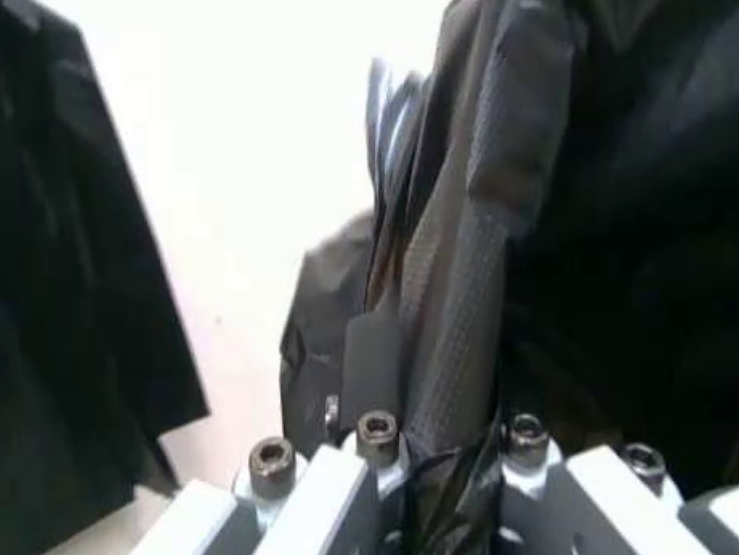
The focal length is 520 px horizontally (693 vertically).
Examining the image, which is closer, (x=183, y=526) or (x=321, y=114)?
(x=183, y=526)

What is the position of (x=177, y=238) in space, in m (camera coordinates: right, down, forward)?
(-0.166, -0.025, 0.450)

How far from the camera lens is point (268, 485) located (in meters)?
0.089

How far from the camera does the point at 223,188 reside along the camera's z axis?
48.7 cm

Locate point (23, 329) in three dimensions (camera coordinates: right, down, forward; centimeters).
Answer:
(-22.1, 2.5, 33.1)

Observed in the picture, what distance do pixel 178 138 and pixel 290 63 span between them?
6.20 inches

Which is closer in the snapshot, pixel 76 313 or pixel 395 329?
pixel 395 329

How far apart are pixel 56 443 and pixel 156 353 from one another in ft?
0.265

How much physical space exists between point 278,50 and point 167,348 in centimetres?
27.1

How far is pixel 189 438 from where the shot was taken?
0.440 metres

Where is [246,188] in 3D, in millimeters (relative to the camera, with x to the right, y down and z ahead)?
(-119, -64, 507)

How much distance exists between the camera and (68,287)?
13.78 inches

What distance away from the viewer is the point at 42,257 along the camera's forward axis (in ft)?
1.105

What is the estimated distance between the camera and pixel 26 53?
0.327 m

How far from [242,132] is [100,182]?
17.0 cm

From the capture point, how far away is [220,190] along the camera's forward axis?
1.591ft

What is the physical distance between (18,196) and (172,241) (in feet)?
0.437

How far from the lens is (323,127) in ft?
1.946

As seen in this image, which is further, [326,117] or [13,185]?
[326,117]

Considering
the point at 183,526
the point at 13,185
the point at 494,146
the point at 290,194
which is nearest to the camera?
the point at 183,526

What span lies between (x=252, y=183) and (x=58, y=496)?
0.261m

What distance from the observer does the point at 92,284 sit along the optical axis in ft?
1.186

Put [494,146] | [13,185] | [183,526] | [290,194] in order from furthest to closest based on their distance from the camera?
[290,194]
[13,185]
[494,146]
[183,526]
